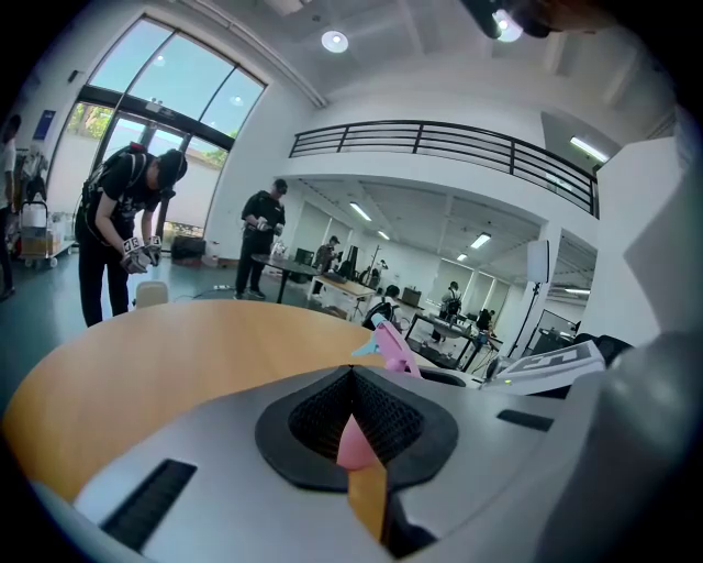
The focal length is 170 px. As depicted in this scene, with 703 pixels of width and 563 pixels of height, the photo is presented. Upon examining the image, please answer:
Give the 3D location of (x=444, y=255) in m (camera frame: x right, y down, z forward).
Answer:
(2.345, -0.746, 3.791)

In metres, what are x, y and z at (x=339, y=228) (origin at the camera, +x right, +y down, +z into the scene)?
(-0.277, -1.521, 4.256)

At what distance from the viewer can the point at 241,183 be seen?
231.4 cm

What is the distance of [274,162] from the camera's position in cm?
257.8

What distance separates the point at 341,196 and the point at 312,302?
8.048 ft

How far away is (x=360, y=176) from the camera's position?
2013 millimetres

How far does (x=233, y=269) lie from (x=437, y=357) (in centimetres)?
339.3

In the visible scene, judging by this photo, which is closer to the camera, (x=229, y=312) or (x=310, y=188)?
(x=229, y=312)

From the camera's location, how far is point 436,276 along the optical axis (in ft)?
13.24

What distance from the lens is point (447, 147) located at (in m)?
1.55

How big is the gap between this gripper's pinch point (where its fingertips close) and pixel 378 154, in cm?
248.9

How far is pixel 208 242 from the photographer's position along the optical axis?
7.161ft

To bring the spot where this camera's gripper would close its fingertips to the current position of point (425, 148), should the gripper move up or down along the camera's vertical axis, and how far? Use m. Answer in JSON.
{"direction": "up", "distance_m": 1.817}

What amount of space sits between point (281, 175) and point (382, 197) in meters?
1.96

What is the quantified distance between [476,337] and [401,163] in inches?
85.59

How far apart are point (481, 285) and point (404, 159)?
3821 millimetres

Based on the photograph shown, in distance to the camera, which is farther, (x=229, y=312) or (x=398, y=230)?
(x=398, y=230)

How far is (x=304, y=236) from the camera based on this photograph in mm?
4014

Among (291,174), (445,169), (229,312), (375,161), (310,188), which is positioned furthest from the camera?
(310,188)

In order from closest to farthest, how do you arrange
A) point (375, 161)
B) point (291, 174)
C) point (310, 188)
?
1. point (375, 161)
2. point (291, 174)
3. point (310, 188)

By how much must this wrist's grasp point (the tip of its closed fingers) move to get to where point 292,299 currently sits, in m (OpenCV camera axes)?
(-0.922, 0.172, 2.435)

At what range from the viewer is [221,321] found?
328 mm

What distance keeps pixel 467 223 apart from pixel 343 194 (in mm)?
2488

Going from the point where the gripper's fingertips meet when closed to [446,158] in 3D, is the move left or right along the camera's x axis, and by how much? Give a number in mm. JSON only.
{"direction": "right", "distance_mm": 1082}

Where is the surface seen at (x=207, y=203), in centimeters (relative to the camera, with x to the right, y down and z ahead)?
(-241.3, -137.6, 211.2)

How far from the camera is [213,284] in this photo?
183.4cm

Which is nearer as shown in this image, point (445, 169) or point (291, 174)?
point (445, 169)
